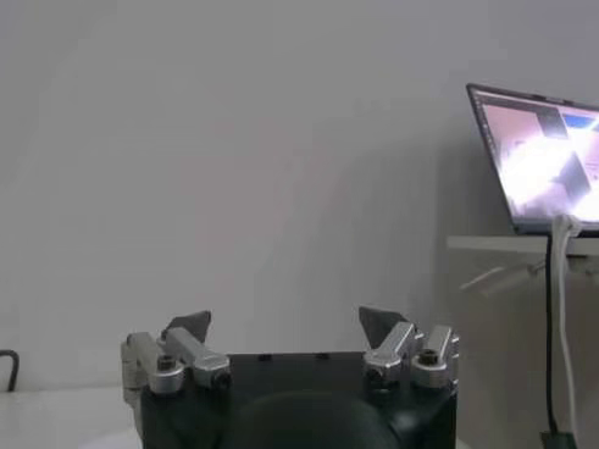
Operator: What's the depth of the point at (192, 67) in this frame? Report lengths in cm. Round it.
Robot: Around 59 cm.
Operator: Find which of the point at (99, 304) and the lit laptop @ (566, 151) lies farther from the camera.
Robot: The lit laptop @ (566, 151).
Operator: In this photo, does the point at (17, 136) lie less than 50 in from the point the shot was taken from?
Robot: Yes.
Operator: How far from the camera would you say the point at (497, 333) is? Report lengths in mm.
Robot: Around 737 mm.
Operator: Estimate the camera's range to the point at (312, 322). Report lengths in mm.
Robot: Around 636 mm.
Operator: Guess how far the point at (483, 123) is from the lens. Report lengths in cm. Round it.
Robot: Around 63 cm.
